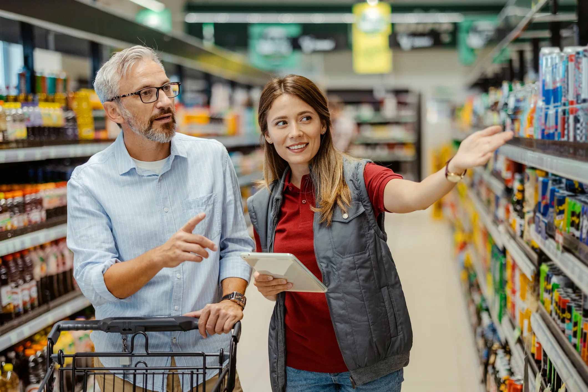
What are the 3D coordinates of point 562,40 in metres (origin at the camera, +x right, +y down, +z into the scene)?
(1.25, -0.72, 2.63)

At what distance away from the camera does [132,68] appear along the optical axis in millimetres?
1854

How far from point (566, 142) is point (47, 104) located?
273 centimetres

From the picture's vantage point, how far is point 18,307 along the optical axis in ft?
9.61

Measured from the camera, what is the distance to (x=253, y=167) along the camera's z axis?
8.81 meters

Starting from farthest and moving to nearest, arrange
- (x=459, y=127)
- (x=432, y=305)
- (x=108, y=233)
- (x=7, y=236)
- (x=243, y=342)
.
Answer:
(x=459, y=127) > (x=432, y=305) > (x=243, y=342) > (x=7, y=236) > (x=108, y=233)

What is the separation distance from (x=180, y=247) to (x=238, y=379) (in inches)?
28.8

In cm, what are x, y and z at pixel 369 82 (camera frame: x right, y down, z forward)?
(198, -299, 1483)

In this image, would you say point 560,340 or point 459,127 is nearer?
point 560,340

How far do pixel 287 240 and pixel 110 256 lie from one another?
0.58 meters

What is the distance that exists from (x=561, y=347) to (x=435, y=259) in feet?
18.4

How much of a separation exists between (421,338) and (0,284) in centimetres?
320

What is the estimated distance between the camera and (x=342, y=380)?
74.0 inches

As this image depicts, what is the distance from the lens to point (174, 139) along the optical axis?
6.55 feet

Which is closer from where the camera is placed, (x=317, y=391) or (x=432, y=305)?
(x=317, y=391)

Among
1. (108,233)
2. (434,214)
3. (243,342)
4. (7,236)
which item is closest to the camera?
(108,233)

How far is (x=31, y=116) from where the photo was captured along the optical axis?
3.08 m

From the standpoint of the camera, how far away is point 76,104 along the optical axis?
3.56 meters

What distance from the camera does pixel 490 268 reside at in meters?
3.88

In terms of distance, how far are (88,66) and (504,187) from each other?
32.3ft

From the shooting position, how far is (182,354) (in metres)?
1.64

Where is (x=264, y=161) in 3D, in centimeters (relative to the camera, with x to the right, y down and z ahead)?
(-11, -13, 206)
